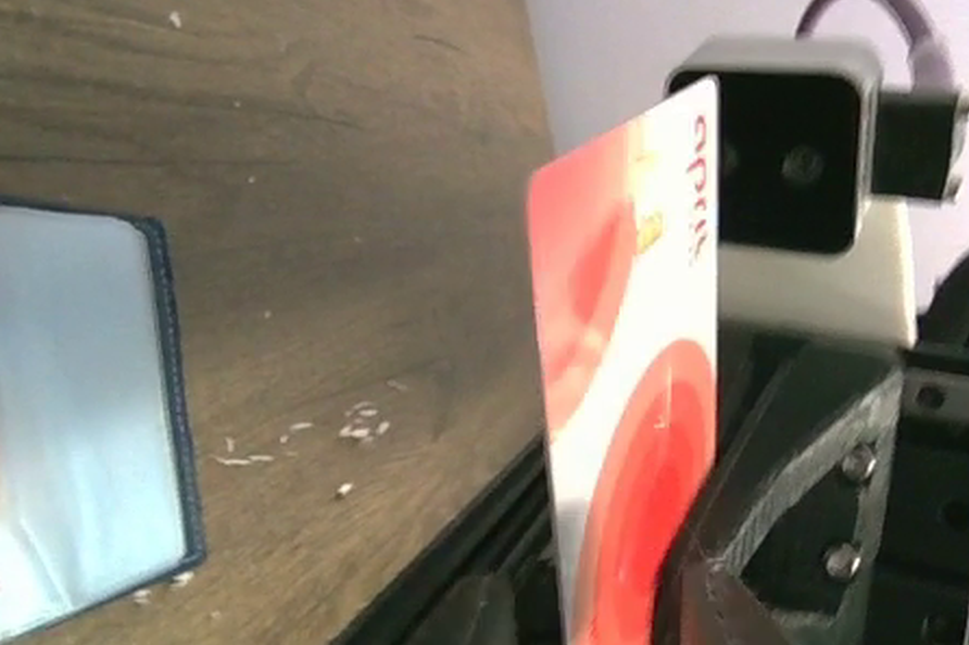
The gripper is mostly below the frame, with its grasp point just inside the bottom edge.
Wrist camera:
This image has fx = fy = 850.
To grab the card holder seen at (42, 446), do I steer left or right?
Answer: left
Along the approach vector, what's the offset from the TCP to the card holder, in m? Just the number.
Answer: 0.094
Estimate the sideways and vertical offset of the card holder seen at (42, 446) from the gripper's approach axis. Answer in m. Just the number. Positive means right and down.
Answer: [-0.130, 0.040]
